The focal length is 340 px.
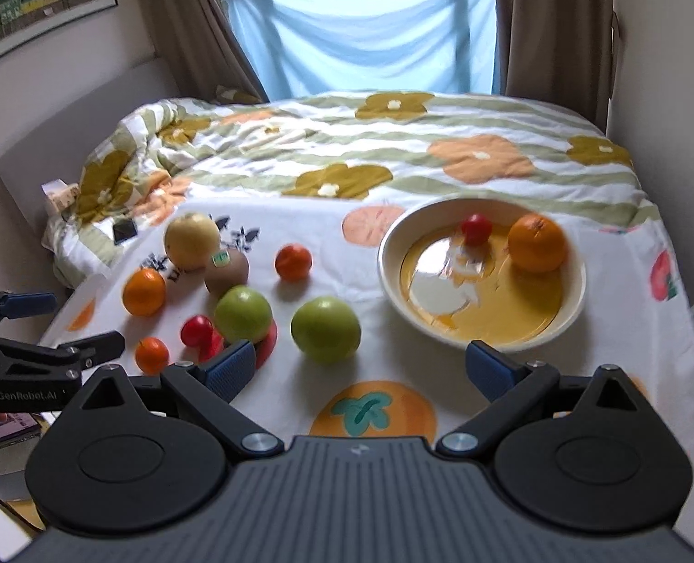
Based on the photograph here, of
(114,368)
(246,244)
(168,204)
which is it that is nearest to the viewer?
(114,368)

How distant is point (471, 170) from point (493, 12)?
990 mm

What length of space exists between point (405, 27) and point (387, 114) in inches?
23.68

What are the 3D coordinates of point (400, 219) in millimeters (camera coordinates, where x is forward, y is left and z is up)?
(343, -55, 64)

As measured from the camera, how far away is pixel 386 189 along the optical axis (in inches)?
29.17

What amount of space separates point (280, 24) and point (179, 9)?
1.893 feet

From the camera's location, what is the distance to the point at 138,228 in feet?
2.860

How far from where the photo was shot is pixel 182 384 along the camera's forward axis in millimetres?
80

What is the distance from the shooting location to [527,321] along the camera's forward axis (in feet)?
0.885

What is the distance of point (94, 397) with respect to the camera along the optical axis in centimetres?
6.7

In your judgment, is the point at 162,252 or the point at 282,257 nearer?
the point at 282,257

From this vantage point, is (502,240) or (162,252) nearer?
(502,240)

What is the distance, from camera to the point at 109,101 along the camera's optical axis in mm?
1095

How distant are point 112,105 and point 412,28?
141.0cm

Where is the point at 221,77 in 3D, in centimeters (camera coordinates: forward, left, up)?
(154.2, 70.3, 110.7)

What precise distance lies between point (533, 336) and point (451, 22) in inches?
59.72

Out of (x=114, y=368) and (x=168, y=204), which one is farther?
(x=168, y=204)

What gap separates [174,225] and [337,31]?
4.799ft

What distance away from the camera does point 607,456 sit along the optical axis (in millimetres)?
43

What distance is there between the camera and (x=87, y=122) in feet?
3.323

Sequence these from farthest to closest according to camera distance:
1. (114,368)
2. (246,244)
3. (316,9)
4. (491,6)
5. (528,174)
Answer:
1. (316,9)
2. (491,6)
3. (528,174)
4. (246,244)
5. (114,368)

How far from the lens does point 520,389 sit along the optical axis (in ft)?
0.249

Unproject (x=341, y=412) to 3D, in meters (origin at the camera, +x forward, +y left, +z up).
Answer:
(0.253, 0.005, -0.102)
